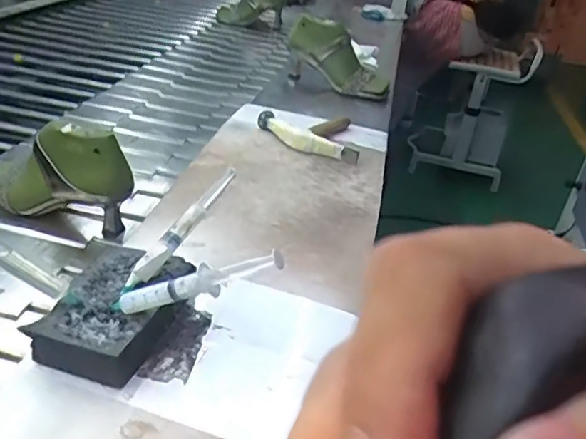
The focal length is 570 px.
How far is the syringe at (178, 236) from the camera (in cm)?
50.1
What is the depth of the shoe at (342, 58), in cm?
113.2
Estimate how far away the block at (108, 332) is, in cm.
47.0
